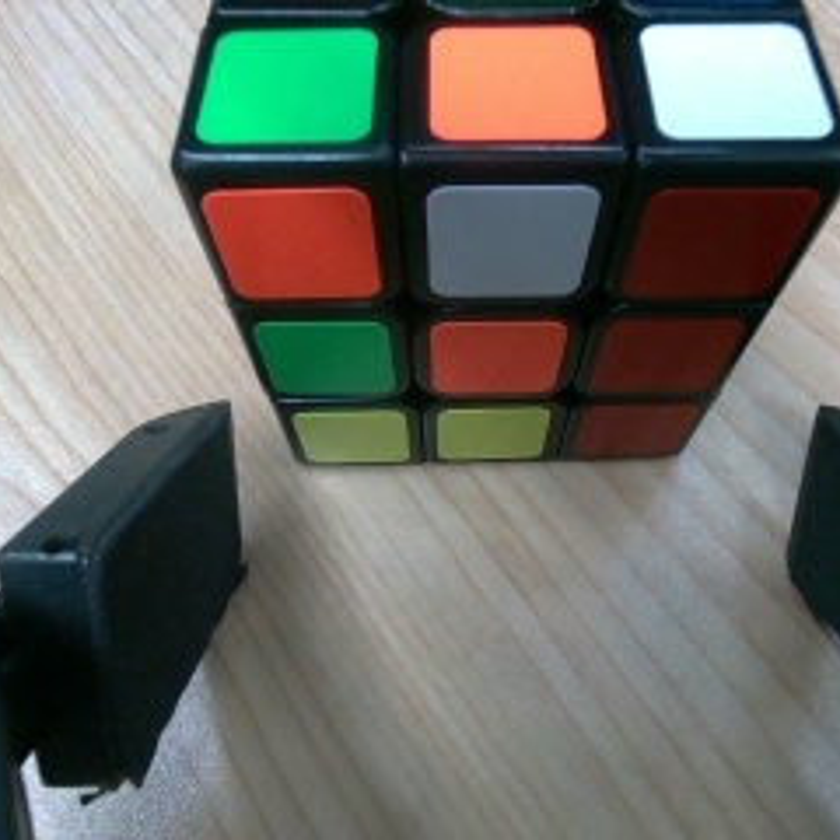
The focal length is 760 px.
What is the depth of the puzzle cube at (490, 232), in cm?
6.0
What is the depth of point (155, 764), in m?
0.090
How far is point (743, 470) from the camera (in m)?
0.108
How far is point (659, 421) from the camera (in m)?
0.088
